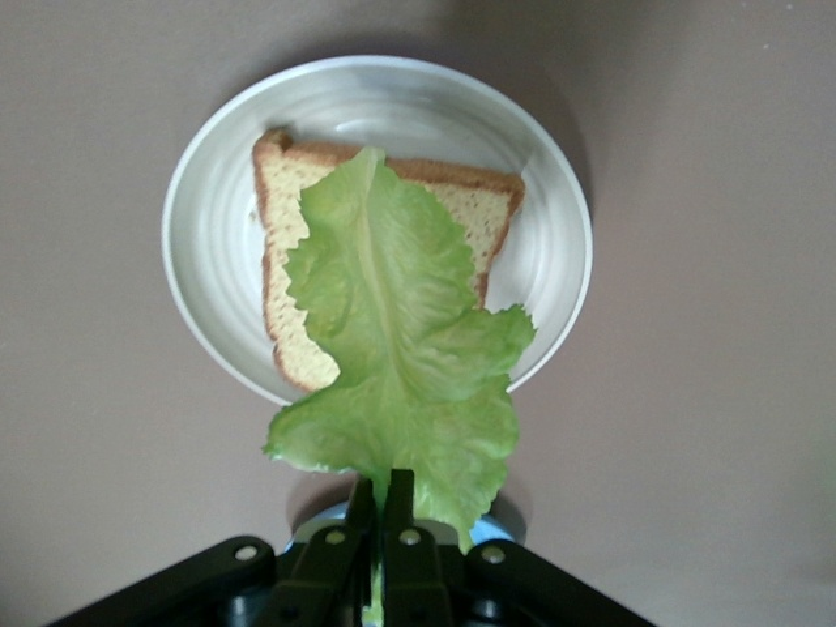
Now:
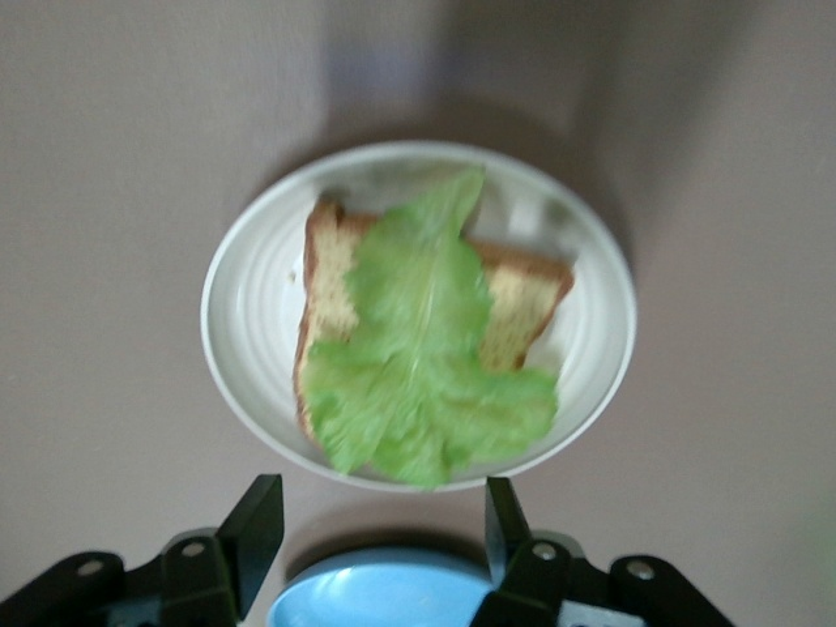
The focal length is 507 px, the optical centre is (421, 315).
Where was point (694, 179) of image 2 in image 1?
[639, 79]
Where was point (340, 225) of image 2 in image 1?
[285, 153]
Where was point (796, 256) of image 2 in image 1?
[754, 155]
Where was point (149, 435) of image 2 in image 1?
[140, 392]
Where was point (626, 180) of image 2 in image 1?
[570, 86]
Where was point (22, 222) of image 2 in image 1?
out of view
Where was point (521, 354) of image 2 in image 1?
[484, 273]
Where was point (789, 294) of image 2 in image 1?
[752, 196]
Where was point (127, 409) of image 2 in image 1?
[115, 367]
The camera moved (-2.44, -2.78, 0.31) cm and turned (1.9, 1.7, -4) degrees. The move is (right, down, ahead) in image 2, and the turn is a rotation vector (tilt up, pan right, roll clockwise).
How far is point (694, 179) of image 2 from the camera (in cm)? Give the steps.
In image 1: (639, 79)
Lens distortion: small
Without the rotation = (639, 79) rotated by (-1.9, -1.7, 4) degrees = (633, 117)
Shift in y = 117 - 179 = -62 px
Pixels from centre = 117 - 315 = -198 px
Depth = (focal length · move down - pixels from centre · move ahead) / shift = (507 · (-2.78) - (-198) · 0.31) / (-62) = (-1409.46 - (-61.38)) / (-62) = -1348.08 / (-62) = 21.7 cm
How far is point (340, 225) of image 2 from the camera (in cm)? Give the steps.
In image 1: (285, 153)
Lens distortion: small
Without the rotation = (285, 153) rotated by (-1.9, -1.7, 4) degrees = (281, 161)
Shift in y = 161 - 225 = -64 px
Pixels from centre = 161 - 315 = -154 px
Depth = (focal length · move down - pixels from centre · move ahead) / shift = (507 · (-2.78) - (-154) · 0.31) / (-64) = (-1409.46 - (-47.74)) / (-64) = -1361.72 / (-64) = 21.3 cm
